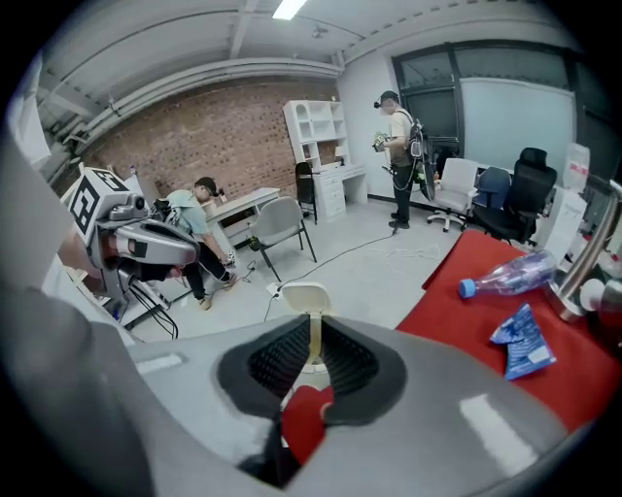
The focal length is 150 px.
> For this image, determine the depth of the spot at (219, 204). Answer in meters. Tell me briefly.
The estimated depth of the spot at (219, 204) from the camera is 1.86 m.
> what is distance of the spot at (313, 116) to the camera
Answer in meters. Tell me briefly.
The depth of the spot at (313, 116) is 1.86 m.
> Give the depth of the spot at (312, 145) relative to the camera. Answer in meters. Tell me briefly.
In camera coordinates, the spot at (312, 145) has a depth of 2.05 m.
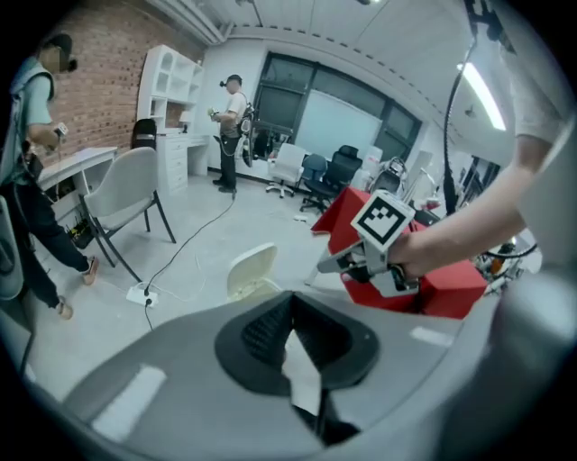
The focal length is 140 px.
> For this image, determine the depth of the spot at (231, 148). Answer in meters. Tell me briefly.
The estimated depth of the spot at (231, 148) from the camera is 1.60 m.
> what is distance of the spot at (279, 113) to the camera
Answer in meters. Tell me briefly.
The depth of the spot at (279, 113) is 2.20 m.
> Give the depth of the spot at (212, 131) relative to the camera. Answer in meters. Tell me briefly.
In camera coordinates, the spot at (212, 131) has a depth of 1.96 m.
